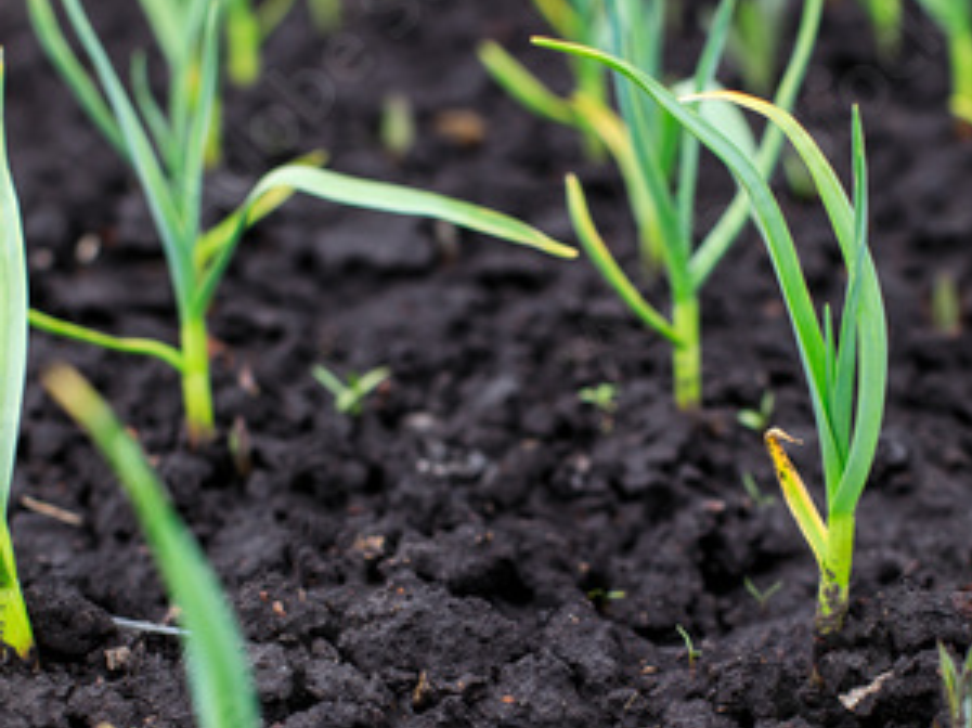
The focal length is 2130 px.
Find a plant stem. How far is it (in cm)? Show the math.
Location: (196, 381)
Edge pixels: (196, 316), (199, 443)
Size in pixels = sqrt((199 - 196)^2 + (443 - 316)^2) = 127 px
True size: about 4.0 cm
Depth = focal length * true size / size in pixels = 2130 * 4.0 / 127 = 67.1 cm
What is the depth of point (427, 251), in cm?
78.8
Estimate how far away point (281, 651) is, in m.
0.58
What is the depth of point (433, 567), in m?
0.61
